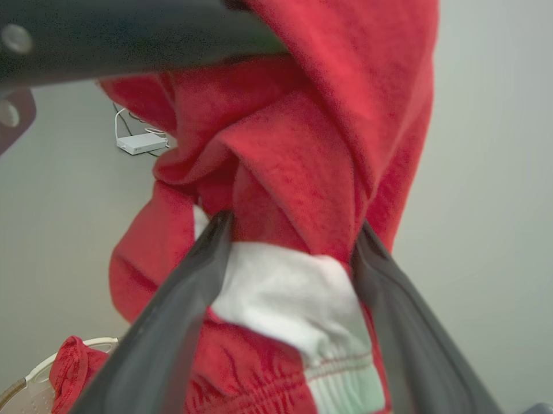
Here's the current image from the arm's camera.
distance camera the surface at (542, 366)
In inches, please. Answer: 19.2
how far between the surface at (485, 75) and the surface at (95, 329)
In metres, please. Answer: 0.887
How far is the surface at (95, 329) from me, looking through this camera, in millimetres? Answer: 583
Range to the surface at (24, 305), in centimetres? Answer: 56.8
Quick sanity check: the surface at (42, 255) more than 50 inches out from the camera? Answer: nope
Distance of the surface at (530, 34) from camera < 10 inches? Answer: nope
